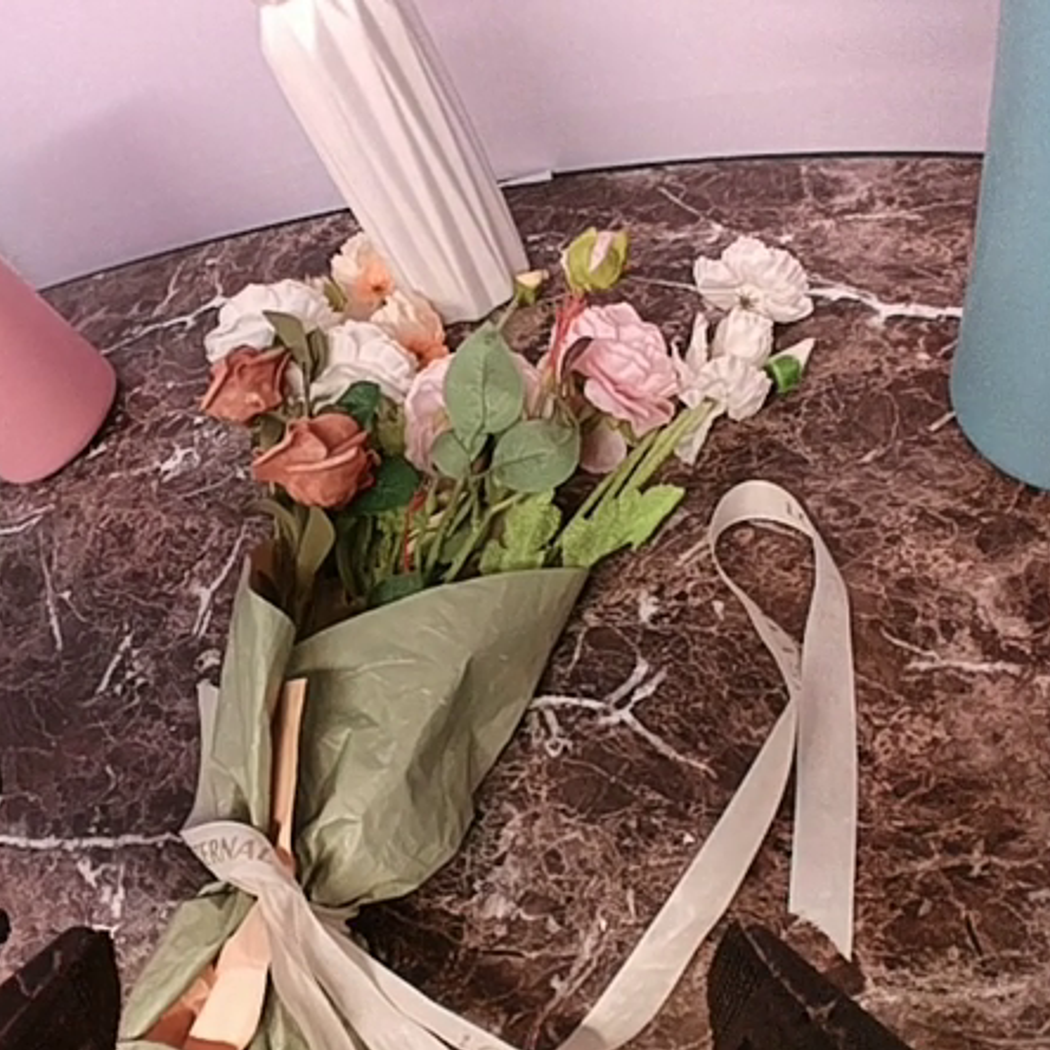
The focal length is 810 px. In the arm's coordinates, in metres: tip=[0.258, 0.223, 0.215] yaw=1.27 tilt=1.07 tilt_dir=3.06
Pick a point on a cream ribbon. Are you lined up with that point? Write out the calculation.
Cream ribbon: at (341, 994)
Spot straight below the gripper: (632, 1009)
Offset right in the picture ≈ -0.097 m
Offset up in the picture ≈ 0.010 m
Picture right, in the arm's axes = (cos(yaw), sin(yaw)) = (cos(1.27), sin(1.27)) = (0.296, 0.955)
Picture up, in the arm's axes = (-sin(yaw), cos(yaw)) = (-0.955, 0.296)
Move = offset right × picture right + offset up × picture up = -0.097 × (0.296, 0.955) + 0.010 × (-0.955, 0.296) = (-0.038, -0.090) m
New position = tip + move = (0.258, 0.223) + (-0.038, -0.090) = (0.220, 0.133) m
Distance to move = √((-0.038)² + (-0.090)²) = 0.098 m
Lined up (within 0.02 m)? 0.098 ≥ 0.02, so no
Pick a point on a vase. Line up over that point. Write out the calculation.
Vase: at (355, 65)
Spot straight below the gripper: (632, 1009)
Offset right in the picture ≈ -0.036 m
Offset up in the picture ≈ 0.367 m
Picture right, in the arm's axes = (cos(yaw), sin(yaw)) = (cos(1.27), sin(1.27)) = (0.296, 0.955)
Picture up, in the arm's axes = (-sin(yaw), cos(yaw)) = (-0.955, 0.296)
Move = offset right × picture right + offset up × picture up = -0.036 × (0.296, 0.955) + 0.367 × (-0.955, 0.296) = (-0.361, 0.074) m
New position = tip + move = (0.258, 0.223) + (-0.361, 0.074) = (-0.103, 0.297) m
Distance to move = √((-0.361)² + 0.074²) = 0.369 m
Lined up before moving (within 0.02 m)? 0.369 ≥ 0.02, so no
